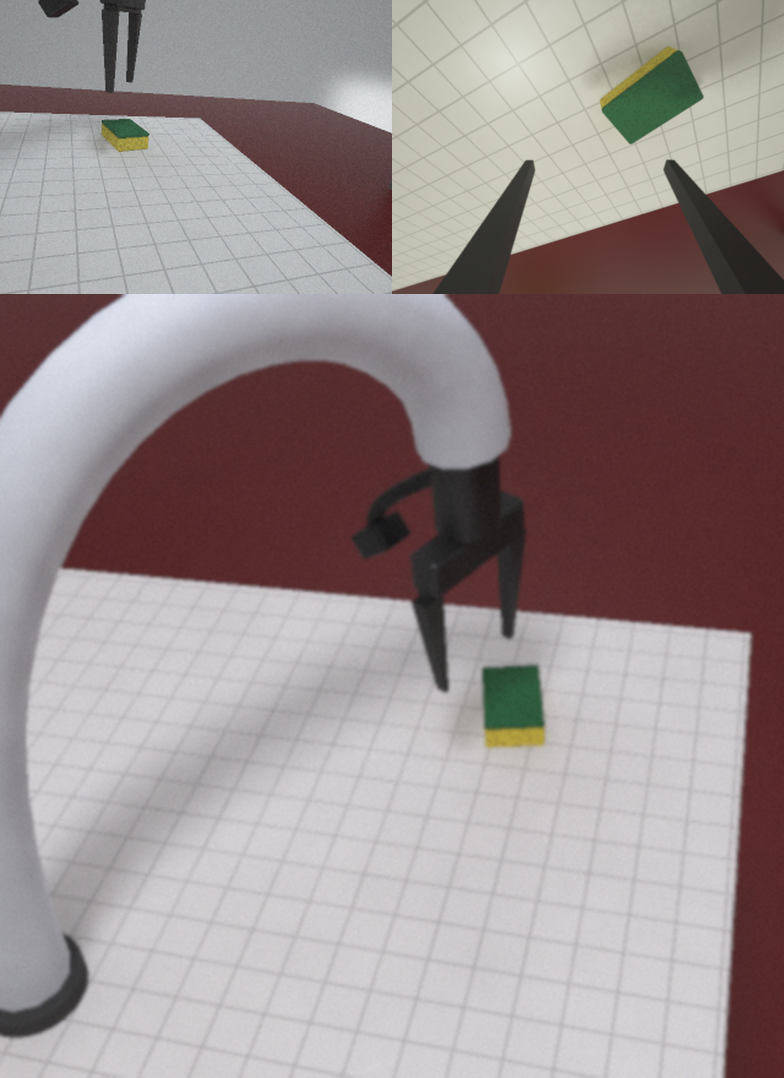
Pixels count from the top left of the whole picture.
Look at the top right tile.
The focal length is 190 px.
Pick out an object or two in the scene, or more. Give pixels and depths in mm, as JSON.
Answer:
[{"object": "sponge", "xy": [652, 96], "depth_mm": 181}]

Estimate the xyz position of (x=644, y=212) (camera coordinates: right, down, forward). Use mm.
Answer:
(100, 116, 336)

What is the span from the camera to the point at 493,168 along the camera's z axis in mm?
266

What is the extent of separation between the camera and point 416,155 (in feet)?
0.82

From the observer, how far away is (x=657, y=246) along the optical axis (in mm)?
2193

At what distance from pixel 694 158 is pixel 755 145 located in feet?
0.26

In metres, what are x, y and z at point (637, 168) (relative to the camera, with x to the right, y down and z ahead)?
(0.072, 0.031, 0.274)

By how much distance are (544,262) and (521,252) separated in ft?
1.21

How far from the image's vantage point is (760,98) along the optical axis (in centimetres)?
21.8

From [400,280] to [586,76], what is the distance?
665mm

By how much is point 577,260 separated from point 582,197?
2398mm

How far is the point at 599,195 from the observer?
30.6cm

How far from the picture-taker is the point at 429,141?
9.32 inches

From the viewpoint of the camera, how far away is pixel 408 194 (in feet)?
0.95

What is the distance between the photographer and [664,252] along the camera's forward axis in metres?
2.28

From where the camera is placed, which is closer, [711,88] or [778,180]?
[711,88]

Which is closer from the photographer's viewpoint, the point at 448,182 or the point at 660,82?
the point at 660,82

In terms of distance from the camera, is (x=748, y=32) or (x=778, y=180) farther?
(x=778, y=180)
